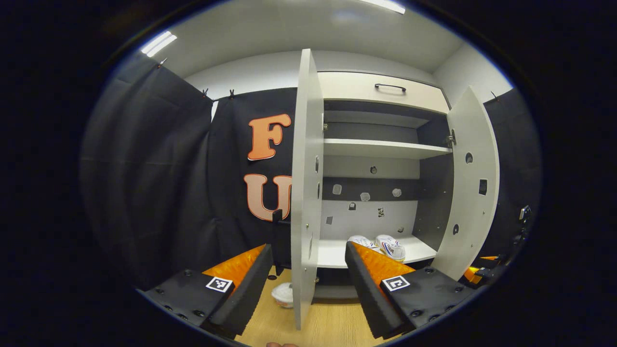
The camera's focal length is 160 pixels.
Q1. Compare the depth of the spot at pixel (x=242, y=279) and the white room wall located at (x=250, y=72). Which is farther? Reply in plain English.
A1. Out of the spot at pixel (x=242, y=279) and the white room wall located at (x=250, y=72), the one further from the camera is the white room wall located at (x=250, y=72).

